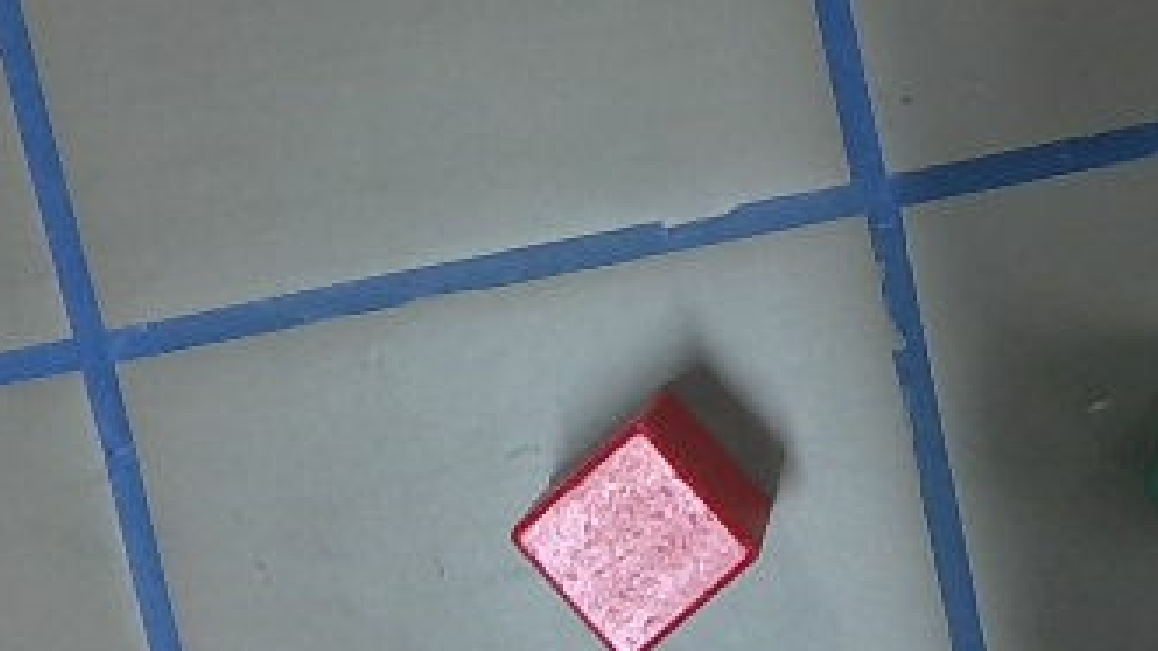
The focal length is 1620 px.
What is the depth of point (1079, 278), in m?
0.47
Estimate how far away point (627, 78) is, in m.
0.47
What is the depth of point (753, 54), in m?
0.46
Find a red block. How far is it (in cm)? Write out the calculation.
Position in the image: (652, 530)
Opposite edges: (570, 600), (729, 458)
Span in pixels = √((729 − 570)² + (600 − 458)²) = 213 px
Physical span ≈ 6.0 cm
Distance from the camera = focal length × physical span / span in pixels = 1620 × 6.0 / 213 = 45.6 cm
